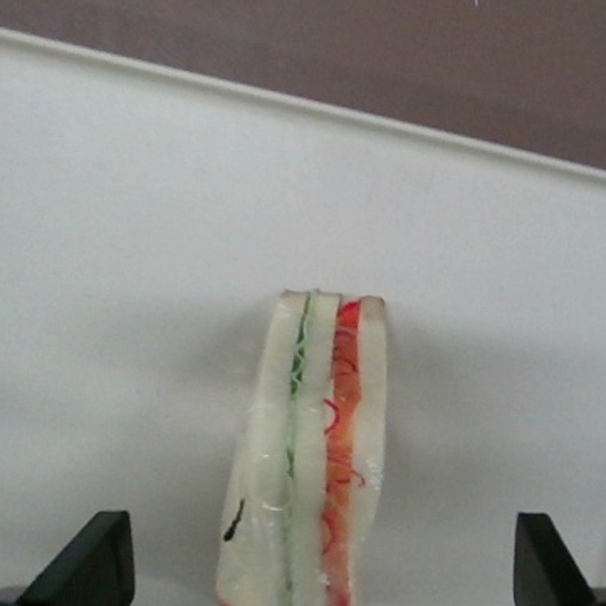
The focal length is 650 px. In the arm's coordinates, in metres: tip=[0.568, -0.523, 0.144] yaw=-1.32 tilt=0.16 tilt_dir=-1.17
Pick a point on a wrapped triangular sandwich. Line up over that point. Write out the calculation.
Wrapped triangular sandwich: pixel (306, 482)
Spot straight below the gripper: (310, 427)
Error right in the picture ≈ -0.003 m
Error up in the picture ≈ -0.018 m
Picture right, in the arm's axes = (cos(yaw), sin(yaw)) = (cos(-1.32), sin(-1.32)) = (0.248, -0.969)
Picture up, in the arm's axes = (-sin(yaw), cos(yaw)) = (0.969, 0.248)
Move = error right × picture right + error up × picture up = -0.003 × (0.248, -0.969) + (-0.018) × (0.969, 0.248) = (-0.018, -0.002) m
Goal = tip + move = (0.568, -0.523) + (-0.018, -0.002) = (0.550, -0.525) m
Length of the move = √((-0.018)² + (-0.002)²) = 0.018 m
Lined up already (within 0.02 m)? 0.018 < 0.02, so yes
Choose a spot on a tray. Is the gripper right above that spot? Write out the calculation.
Tray: pixel (37, 239)
Spot straight below the gripper: (310, 427)
Error right in the picture ≈ -0.108 m
Error up in the picture ≈ 0.069 m
Picture right, in the arm's axes = (cos(yaw), sin(yaw)) = (cos(-1.32), sin(-1.32)) = (0.248, -0.969)
Picture up, in the arm's axes = (-sin(yaw), cos(yaw)) = (0.969, 0.248)
Move = error right × picture right + error up × picture up = -0.108 × (0.248, -0.969) + 0.069 × (0.969, 0.248) = (0.040, 0.122) m
Goal = tip + move = (0.568, -0.523) + (0.040, 0.122) = (0.608, -0.401) m
Length of the move = √(0.040² + 0.122²) = 0.128 m
Lined up (within 0.02 m)? 0.128 ≥ 0.02, so no
